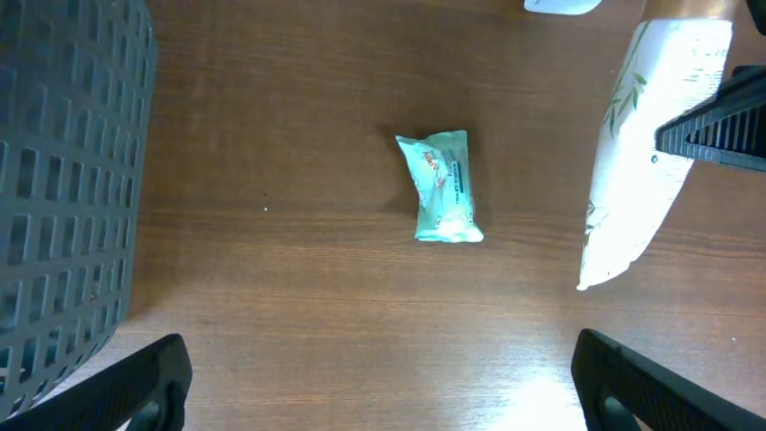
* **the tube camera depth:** 28.5 cm.
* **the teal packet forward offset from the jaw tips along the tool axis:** 29.7 cm.
